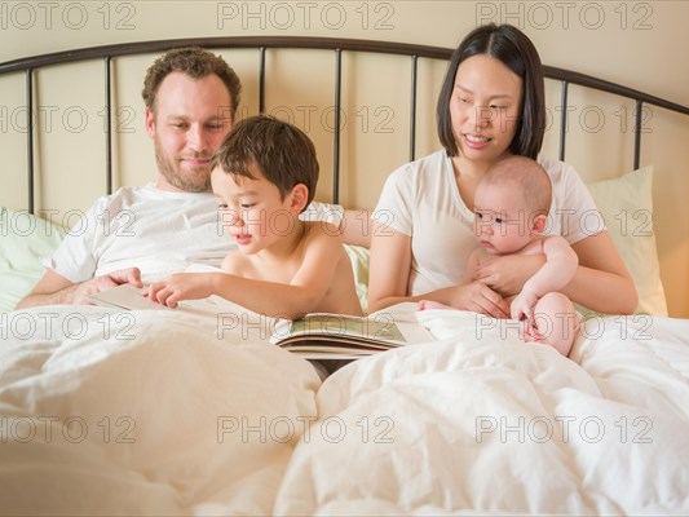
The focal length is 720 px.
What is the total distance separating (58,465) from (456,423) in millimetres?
400

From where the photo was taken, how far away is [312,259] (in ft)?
4.62

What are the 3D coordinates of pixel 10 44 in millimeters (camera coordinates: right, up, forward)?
(-985, 632, 2114)

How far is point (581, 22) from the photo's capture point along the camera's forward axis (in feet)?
7.01

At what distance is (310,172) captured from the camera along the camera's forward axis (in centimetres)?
150

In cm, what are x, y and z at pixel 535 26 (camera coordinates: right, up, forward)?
(57, 69, 213)

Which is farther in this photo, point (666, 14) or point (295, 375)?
point (666, 14)

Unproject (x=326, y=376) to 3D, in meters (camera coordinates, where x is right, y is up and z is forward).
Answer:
(-0.03, -0.18, 1.09)

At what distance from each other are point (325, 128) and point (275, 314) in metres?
0.97

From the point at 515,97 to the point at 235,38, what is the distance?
90cm

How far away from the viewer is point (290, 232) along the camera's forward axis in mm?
1478

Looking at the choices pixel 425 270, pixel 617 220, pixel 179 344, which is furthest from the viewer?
pixel 617 220

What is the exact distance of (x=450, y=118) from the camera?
5.23 feet

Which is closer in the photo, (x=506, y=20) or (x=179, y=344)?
(x=179, y=344)

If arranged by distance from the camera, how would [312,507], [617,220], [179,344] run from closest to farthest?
[312,507] → [179,344] → [617,220]

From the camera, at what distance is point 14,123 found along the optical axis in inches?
83.9

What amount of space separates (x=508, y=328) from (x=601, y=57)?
1.26 metres

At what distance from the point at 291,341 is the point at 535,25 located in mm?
1474

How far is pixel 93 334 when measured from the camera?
84 centimetres

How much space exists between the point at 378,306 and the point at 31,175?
118 cm

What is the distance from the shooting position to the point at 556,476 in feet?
2.26

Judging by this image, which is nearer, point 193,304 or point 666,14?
point 193,304

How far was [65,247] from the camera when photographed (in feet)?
5.98
